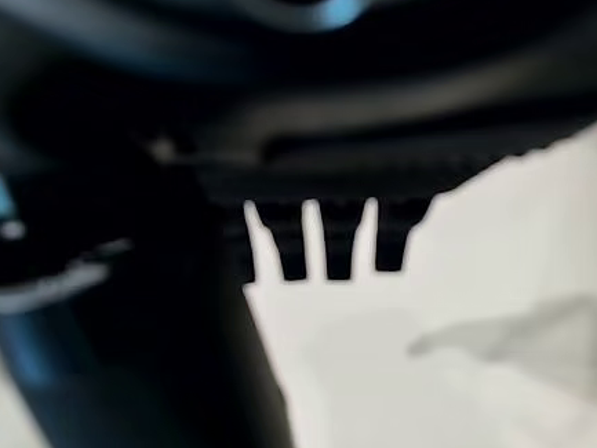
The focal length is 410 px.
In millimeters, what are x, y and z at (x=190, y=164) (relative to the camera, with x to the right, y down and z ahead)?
(-15, -8, 63)

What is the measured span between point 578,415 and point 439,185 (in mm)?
187

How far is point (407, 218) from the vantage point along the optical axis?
119mm

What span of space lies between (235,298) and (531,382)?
0.197 metres

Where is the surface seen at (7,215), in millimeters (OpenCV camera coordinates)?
(-44, -1, 67)

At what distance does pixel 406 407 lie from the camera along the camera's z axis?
0.768ft

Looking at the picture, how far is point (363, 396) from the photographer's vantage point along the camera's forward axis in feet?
0.853

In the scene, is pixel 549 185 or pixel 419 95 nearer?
pixel 419 95

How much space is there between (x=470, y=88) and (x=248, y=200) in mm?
41

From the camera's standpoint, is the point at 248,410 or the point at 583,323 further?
the point at 583,323

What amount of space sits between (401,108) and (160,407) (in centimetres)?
5.5

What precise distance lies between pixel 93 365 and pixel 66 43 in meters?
0.040

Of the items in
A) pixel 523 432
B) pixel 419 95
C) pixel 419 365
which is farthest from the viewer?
pixel 419 365

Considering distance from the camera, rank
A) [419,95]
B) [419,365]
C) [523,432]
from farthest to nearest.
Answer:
[419,365], [523,432], [419,95]

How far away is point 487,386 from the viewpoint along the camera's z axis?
208 millimetres

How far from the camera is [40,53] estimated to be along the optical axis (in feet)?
0.166

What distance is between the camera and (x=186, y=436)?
64 millimetres

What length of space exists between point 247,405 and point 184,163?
1.65 inches

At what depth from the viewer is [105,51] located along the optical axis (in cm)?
5.1

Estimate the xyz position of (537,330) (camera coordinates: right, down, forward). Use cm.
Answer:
(12.9, 5.7, 21.0)

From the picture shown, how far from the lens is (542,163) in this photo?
257 millimetres

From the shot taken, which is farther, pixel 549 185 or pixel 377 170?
pixel 549 185

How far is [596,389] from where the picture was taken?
0.191m
